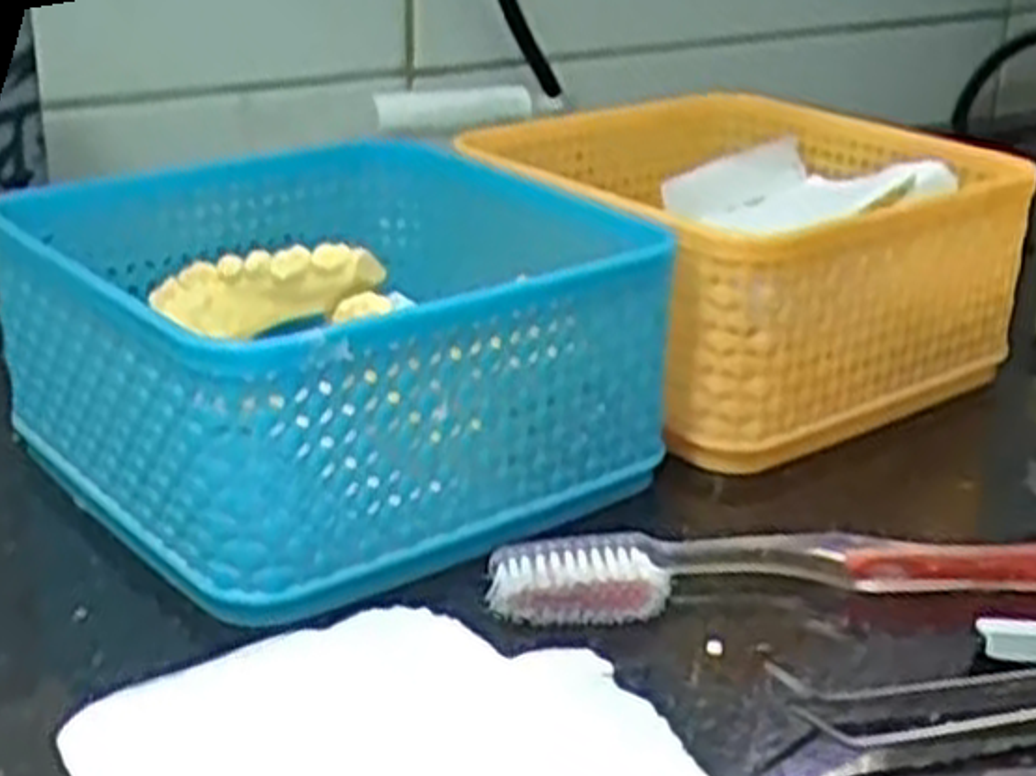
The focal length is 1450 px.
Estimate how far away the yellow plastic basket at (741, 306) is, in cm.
43.4
